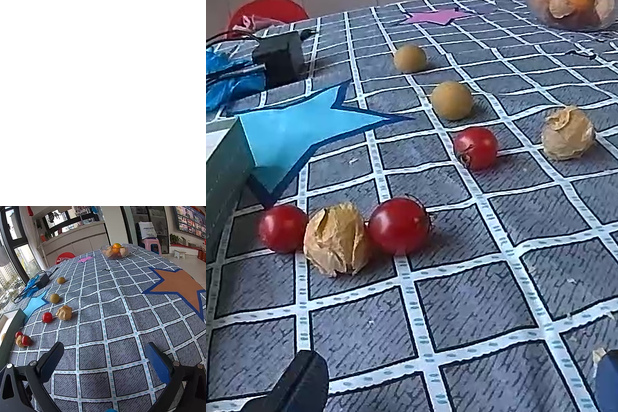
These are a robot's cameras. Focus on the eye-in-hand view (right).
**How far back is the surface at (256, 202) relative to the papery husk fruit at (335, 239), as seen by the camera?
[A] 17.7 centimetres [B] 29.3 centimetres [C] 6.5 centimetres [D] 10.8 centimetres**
C

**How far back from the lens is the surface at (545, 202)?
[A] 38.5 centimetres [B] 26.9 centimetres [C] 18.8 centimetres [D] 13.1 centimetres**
C

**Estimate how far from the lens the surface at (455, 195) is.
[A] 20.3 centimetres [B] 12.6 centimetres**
A

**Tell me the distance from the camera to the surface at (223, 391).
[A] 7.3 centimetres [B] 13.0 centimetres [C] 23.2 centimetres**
B

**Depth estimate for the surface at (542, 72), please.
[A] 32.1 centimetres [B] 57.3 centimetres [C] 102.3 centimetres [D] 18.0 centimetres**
A

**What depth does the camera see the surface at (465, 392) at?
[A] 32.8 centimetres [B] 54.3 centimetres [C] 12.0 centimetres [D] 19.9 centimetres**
C

